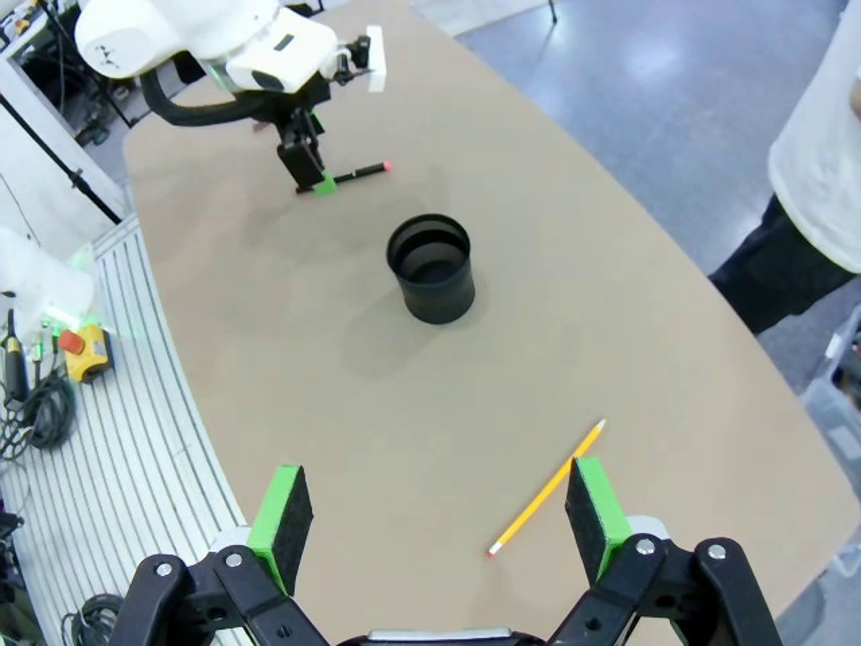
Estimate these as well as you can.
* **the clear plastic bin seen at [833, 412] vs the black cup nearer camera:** black cup
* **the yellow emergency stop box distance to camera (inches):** 27.6
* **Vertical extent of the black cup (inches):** 3.7
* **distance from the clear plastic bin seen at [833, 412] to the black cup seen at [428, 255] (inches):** 56.4
